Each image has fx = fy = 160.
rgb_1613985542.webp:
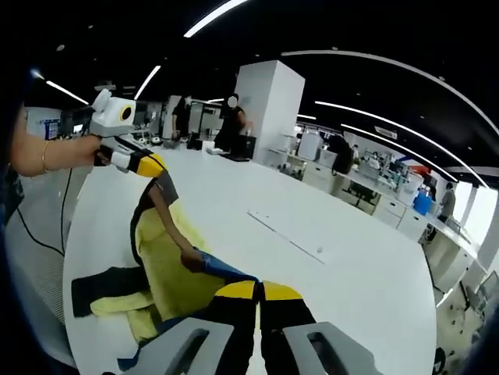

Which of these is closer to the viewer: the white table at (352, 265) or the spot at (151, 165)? spot at (151, 165)
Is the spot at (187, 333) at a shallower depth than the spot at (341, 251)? Yep.
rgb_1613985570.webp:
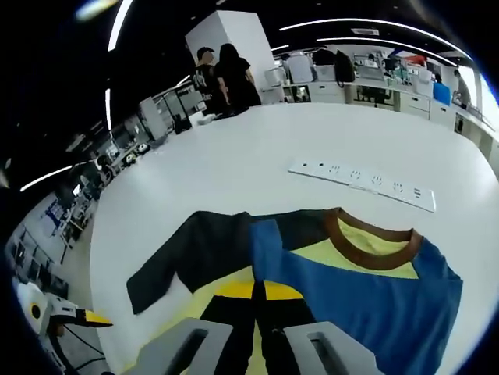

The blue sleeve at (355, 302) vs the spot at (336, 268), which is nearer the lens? blue sleeve at (355, 302)
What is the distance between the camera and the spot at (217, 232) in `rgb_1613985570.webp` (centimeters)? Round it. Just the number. 26
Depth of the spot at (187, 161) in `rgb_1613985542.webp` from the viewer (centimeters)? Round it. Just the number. 100
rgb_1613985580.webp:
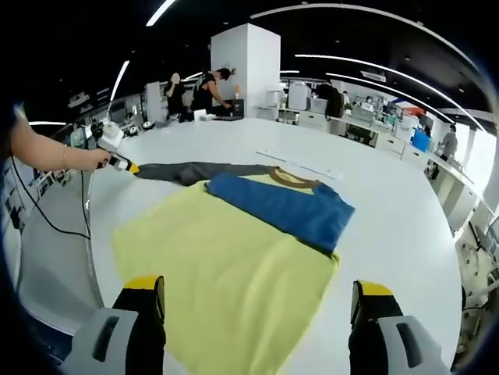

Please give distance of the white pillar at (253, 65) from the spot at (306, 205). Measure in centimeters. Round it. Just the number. 305
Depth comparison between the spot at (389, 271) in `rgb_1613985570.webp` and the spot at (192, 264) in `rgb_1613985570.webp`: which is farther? spot at (192, 264) in `rgb_1613985570.webp`
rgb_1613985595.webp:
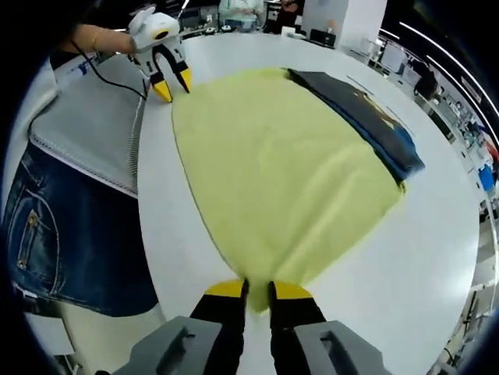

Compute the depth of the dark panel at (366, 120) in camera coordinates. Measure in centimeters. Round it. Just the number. 23
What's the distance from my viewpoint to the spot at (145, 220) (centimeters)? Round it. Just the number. 14
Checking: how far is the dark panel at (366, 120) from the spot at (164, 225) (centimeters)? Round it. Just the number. 35
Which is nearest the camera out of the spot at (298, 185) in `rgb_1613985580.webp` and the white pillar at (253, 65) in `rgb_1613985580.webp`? spot at (298, 185) in `rgb_1613985580.webp`
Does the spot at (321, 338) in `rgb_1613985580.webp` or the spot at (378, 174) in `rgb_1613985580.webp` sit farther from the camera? spot at (378, 174) in `rgb_1613985580.webp`
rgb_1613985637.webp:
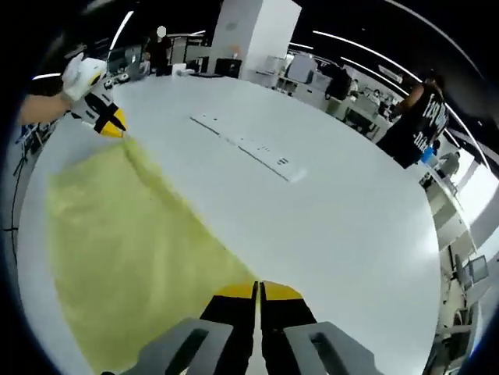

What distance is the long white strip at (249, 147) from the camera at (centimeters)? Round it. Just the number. 29
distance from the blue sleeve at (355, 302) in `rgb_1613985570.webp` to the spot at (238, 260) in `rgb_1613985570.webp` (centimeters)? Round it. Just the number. 16
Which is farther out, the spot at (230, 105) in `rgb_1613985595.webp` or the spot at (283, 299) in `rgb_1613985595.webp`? spot at (230, 105) in `rgb_1613985595.webp`
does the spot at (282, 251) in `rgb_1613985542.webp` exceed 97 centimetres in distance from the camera Nope.
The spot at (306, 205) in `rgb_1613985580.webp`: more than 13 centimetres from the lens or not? Yep.
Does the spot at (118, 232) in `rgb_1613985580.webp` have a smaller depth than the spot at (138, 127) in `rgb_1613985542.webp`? Yep.
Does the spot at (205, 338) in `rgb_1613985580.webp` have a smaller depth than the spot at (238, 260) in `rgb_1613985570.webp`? Yep.
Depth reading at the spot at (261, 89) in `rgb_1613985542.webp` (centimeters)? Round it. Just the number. 244
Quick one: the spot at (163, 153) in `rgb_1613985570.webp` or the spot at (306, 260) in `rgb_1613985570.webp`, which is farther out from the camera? spot at (163, 153) in `rgb_1613985570.webp`
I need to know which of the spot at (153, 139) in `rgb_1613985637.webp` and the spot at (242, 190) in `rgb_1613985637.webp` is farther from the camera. spot at (153, 139) in `rgb_1613985637.webp`
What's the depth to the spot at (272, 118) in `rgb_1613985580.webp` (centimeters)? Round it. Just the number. 288
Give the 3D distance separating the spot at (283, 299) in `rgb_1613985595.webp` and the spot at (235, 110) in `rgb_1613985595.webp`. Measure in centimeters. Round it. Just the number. 23
